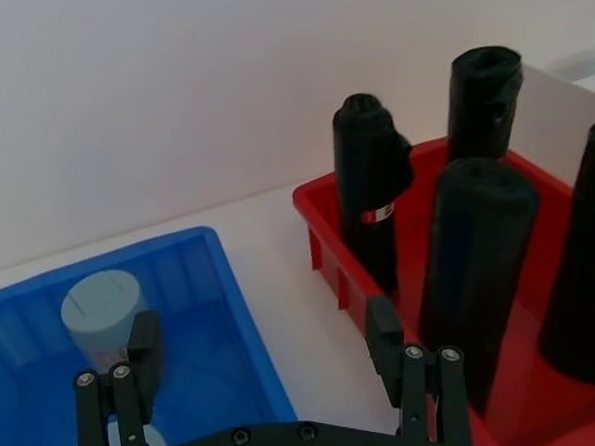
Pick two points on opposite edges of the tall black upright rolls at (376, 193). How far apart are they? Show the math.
Actual span ≈ 4.2 cm
Edges: (338, 197), (404, 191)
Span in pixels = √((404 − 338)² + (197 − 191)²) = 66 px
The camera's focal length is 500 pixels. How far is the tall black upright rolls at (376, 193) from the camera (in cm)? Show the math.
Depth = focal length × actual span ÷ span in pixels = 500 × 4.2 ÷ 66 = 31.8 cm
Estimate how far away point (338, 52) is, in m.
0.46
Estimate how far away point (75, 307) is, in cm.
30.0
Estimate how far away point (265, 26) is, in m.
0.43
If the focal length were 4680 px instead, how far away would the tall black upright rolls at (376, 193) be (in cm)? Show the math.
Depth = focal length × actual span ÷ span in pixels = 4680 × 4.2 ÷ 66 = 297.8 cm
